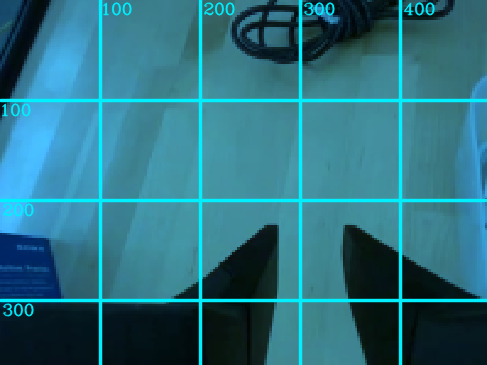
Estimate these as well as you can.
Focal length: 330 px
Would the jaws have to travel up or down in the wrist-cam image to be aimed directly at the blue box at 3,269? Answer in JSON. {"value": "down"}
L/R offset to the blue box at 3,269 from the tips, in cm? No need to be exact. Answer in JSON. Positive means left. {"left_cm": 24}
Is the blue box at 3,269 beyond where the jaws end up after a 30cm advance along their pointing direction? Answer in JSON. {"value": false}
